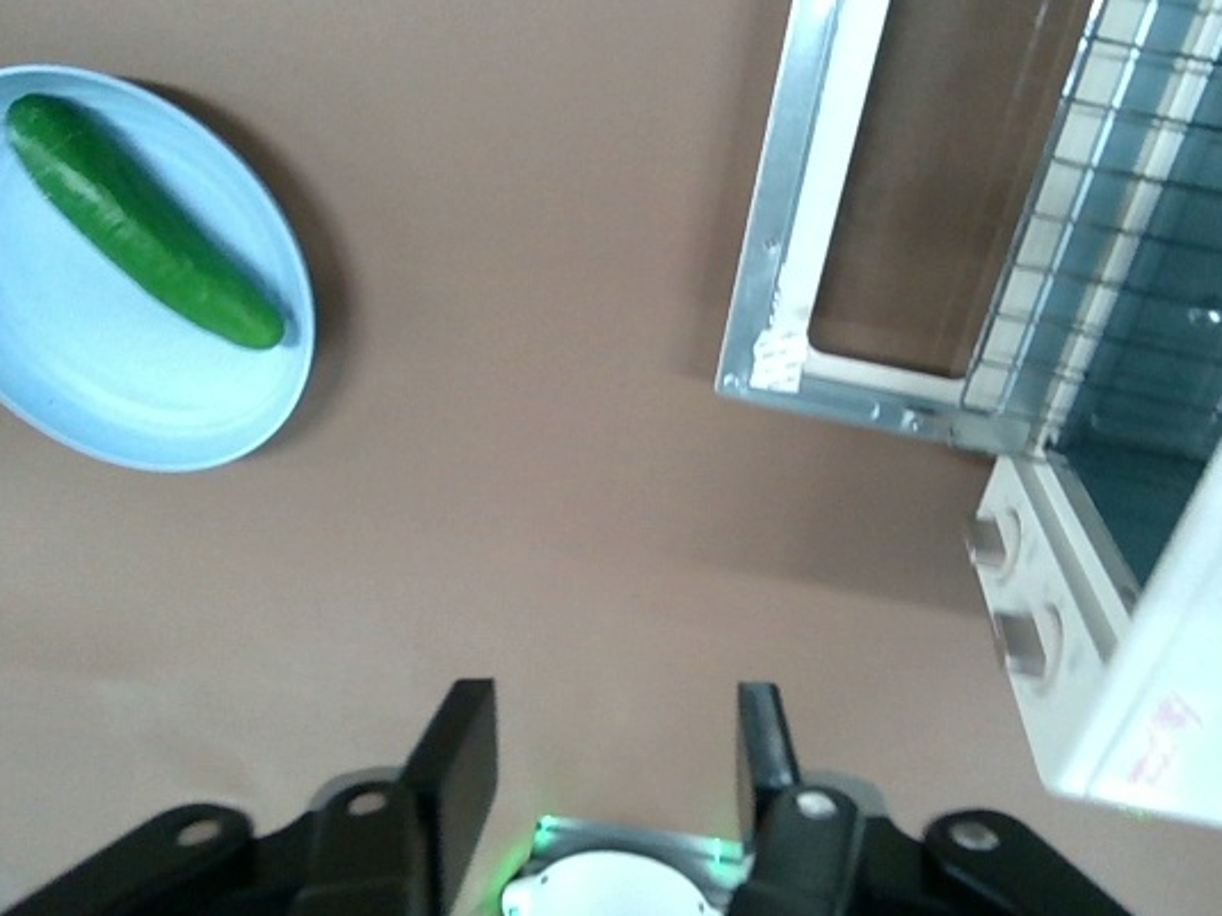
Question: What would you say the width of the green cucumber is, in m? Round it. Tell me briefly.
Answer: Best guess: 0.04 m.

